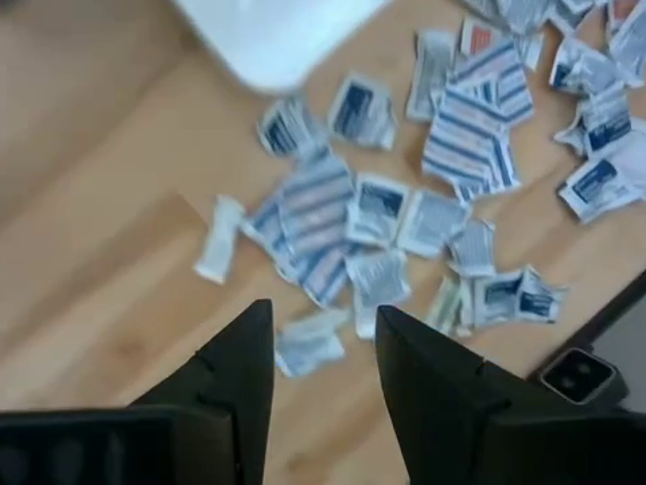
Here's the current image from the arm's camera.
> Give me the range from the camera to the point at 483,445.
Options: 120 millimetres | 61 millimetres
61 millimetres
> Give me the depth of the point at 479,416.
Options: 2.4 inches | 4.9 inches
2.4 inches
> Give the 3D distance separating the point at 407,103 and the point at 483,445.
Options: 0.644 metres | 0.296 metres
0.296 metres
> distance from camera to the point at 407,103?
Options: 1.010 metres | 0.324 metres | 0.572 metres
0.324 metres
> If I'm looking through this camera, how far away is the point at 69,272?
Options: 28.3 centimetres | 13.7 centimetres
28.3 centimetres
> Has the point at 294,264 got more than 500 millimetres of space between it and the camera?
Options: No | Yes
No
